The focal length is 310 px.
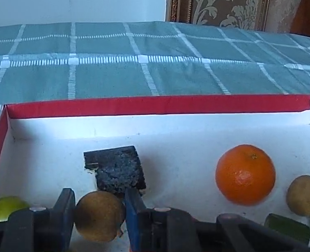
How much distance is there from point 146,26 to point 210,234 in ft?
1.563

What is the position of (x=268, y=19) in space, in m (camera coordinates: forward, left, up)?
(1.038, -0.438, 0.388)

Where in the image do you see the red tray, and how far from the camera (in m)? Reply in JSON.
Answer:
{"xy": [164, 105], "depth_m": 0.259}

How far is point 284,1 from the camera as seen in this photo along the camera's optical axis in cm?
103.4

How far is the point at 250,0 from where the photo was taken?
87.9 cm

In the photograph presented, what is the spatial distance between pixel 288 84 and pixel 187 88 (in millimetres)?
160

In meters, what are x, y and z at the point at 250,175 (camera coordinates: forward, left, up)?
(0.198, -0.065, -0.033)

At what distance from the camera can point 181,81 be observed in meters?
0.369

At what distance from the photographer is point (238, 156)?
0.674 feet

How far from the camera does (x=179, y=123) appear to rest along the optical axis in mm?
267

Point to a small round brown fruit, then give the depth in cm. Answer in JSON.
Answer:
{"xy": [99, 217], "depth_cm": 13.4}

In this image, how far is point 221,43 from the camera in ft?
1.646

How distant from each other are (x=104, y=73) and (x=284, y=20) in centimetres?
99.4

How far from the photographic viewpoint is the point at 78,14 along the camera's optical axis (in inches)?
28.96

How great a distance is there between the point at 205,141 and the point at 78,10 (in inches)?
23.83

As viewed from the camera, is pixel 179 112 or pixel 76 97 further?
pixel 76 97

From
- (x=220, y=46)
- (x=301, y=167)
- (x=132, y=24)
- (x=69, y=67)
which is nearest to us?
(x=301, y=167)

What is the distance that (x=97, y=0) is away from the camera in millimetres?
738

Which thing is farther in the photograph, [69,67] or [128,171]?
[69,67]
